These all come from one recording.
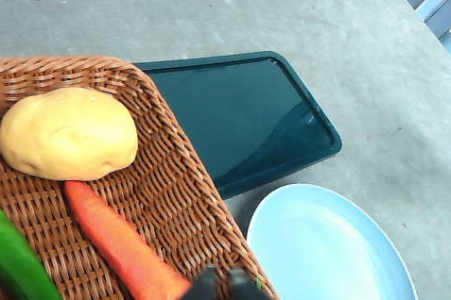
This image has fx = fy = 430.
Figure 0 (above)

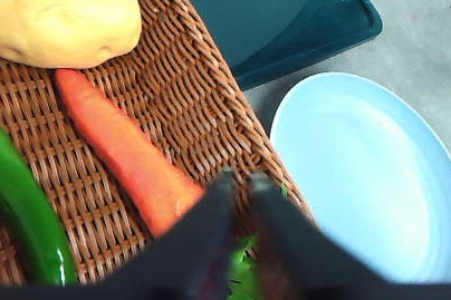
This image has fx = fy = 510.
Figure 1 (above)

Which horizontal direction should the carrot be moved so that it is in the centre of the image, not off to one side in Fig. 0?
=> right
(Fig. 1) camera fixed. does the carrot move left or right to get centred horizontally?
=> right
